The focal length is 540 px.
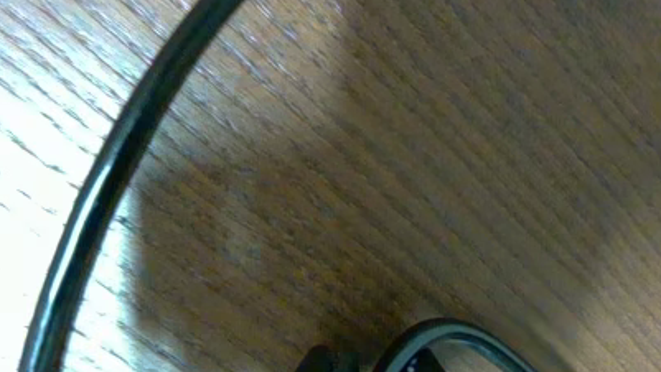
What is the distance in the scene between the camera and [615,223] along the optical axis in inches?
3.89

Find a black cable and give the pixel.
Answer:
[452, 336]

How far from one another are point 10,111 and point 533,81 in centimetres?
8.1

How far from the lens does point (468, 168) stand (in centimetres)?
9.2

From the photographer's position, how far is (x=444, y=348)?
10.0 cm

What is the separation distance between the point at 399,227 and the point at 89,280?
0.167 feet

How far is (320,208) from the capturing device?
90 millimetres

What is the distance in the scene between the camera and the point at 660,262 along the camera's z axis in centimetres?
10.2

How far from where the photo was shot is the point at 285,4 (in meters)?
0.081

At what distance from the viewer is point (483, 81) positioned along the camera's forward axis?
88mm

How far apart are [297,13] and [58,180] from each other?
4.4 centimetres

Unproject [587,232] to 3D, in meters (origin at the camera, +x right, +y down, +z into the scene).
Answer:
(0.049, 0.009, 0.098)

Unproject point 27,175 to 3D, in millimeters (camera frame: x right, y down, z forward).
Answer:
(-45, -2, 82)

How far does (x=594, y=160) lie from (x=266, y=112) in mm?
60

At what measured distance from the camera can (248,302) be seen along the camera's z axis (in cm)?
9.2
